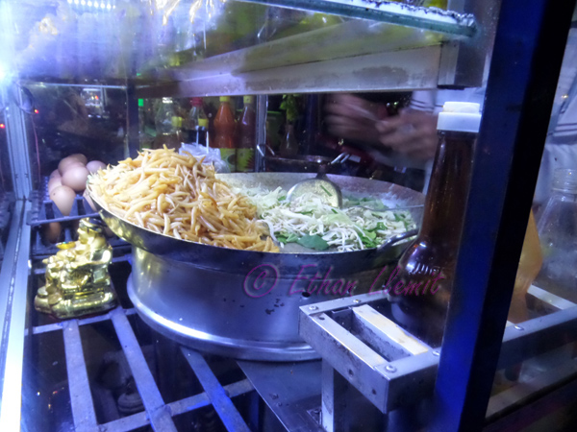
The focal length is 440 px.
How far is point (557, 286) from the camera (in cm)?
57.4
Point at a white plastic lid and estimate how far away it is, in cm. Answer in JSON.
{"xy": [460, 117], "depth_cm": 42.3}
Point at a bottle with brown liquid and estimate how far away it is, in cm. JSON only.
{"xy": [438, 228], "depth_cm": 49.1}
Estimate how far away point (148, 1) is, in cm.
66.2
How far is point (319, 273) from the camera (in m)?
0.657
